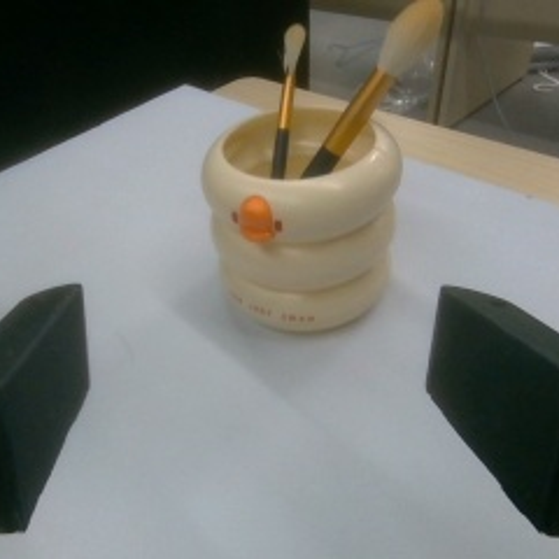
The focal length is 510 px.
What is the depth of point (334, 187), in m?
0.23
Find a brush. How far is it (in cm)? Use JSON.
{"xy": [413, 33], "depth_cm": 23.4}
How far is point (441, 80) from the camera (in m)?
1.64
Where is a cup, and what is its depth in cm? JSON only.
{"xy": [303, 229], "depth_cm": 23.7}
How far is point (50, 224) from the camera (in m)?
0.41
